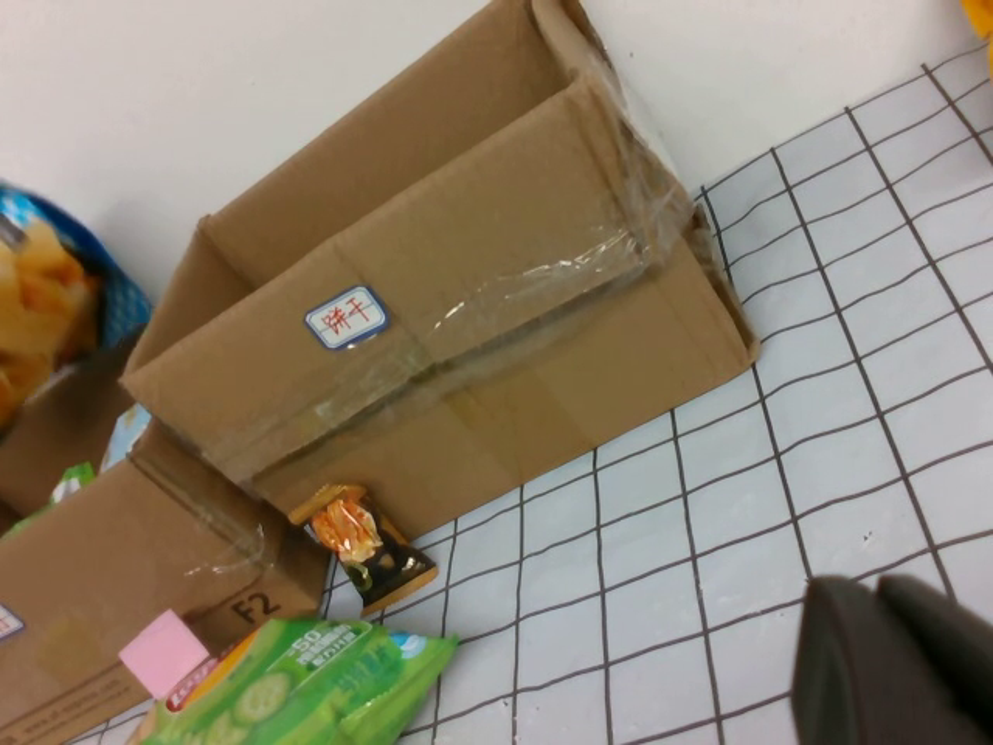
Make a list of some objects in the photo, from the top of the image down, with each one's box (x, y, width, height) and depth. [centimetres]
cardboard box: [126, 0, 631, 535], 43.2 cm
yellow package: [0, 222, 99, 208], 62.9 cm
cardboard box: [0, 352, 327, 393], 52.5 cm
pink block: [119, 610, 90, 88], 53.8 cm
green chip bag: [138, 619, 320, 126], 43.7 cm

